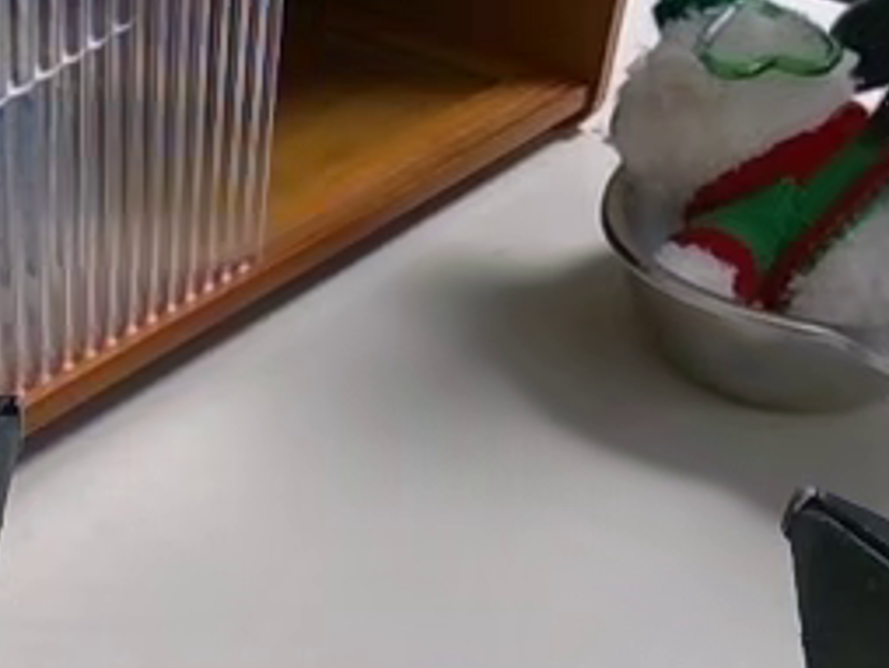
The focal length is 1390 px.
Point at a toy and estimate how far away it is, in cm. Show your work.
Pixel: (810, 222)
Edge pixels: (672, 270), (853, 95)
Size in pixels = √((853 − 672)² + (270 − 95)²) = 252 px
Real size ≈ 6.9 cm
Distance from the camera = focal length × real size ÷ size in pixels = 1390 × 6.9 ÷ 252 = 38.1 cm
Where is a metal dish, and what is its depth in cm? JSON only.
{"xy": [764, 361], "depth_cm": 37.0}
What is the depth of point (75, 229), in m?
0.311
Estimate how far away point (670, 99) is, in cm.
38.0
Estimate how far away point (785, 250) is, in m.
0.376
